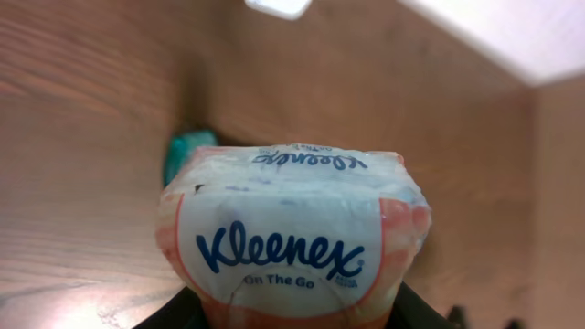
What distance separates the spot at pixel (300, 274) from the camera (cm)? Approximately 6.1 centimeters.
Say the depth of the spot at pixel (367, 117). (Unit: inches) It's 19.7 inches away.
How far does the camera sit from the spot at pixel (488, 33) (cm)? 61.9 centimeters, roughly.
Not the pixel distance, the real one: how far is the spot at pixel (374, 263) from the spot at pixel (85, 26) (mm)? The distance is about 396 millimeters.
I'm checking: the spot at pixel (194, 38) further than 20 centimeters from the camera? yes
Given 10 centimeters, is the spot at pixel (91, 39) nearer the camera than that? no
